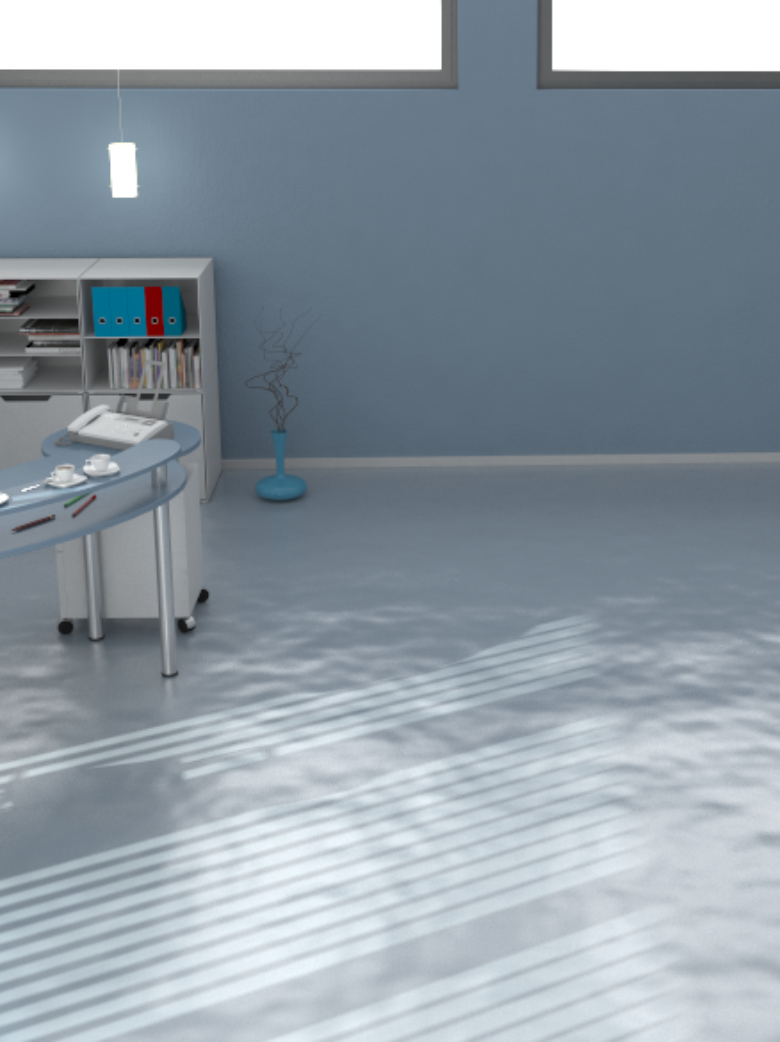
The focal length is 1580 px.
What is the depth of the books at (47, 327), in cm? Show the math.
Endpoints: (21, 328), (80, 328)
Real size ≈ 29.4 cm
Apparent size = 80 − 21 = 59 px
Depth = focal length × real size ÷ apparent size = 1580 × 29.4 ÷ 59 = 787.3 cm
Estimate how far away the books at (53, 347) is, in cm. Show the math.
Endpoints: (25, 347), (81, 347)
Real size ≈ 27.4 cm
Apparent size = 81 − 25 = 56 px
Depth = focal length × real size ÷ apparent size = 1580 × 27.4 ÷ 56 = 773.1 cm
